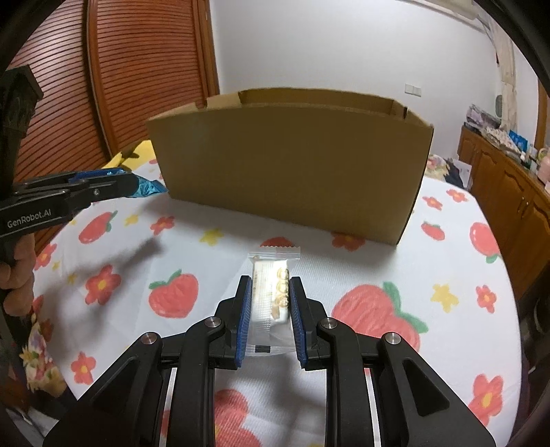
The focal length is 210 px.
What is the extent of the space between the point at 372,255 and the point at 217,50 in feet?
8.031

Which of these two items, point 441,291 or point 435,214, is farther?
point 435,214

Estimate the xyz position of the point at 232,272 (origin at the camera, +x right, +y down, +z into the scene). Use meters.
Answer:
(-0.032, 0.039, 0.179)

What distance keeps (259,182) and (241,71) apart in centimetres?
217.3

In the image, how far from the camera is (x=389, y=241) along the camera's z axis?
0.185 m

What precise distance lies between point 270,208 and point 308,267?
0.252 ft

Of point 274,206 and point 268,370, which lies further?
point 274,206

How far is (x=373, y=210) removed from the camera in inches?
6.77

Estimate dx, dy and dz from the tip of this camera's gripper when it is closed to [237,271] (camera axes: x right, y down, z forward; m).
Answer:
(-0.029, 0.002, 0.051)

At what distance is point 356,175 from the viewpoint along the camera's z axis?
0.158 m

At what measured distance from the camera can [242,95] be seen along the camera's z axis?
0.362m

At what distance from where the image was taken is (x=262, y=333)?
0.328 feet

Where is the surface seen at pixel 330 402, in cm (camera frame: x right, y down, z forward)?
(1.7, 5.0, 4.3)

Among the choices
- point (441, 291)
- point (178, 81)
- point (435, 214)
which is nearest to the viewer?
point (441, 291)

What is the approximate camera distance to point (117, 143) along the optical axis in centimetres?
64.1

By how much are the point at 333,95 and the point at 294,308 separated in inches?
13.89

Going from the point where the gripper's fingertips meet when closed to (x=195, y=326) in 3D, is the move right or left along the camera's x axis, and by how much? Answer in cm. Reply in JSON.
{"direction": "left", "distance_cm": 2.9}

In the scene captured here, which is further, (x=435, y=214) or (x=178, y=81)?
(x=178, y=81)

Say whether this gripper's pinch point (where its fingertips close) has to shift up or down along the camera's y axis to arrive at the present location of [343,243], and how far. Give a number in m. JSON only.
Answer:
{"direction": "up", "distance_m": 0.021}

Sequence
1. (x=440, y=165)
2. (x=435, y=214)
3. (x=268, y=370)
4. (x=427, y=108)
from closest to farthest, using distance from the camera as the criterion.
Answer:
(x=268, y=370) → (x=435, y=214) → (x=440, y=165) → (x=427, y=108)

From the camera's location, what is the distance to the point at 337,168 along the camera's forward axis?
161mm

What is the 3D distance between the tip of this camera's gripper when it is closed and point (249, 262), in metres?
0.061

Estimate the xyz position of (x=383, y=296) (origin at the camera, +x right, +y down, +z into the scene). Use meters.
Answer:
(0.092, 0.056, 0.147)

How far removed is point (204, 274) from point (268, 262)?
0.274ft

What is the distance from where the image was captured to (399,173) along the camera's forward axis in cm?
13.9

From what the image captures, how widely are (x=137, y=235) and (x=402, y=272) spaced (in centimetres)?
29.4

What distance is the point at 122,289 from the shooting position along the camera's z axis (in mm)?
166
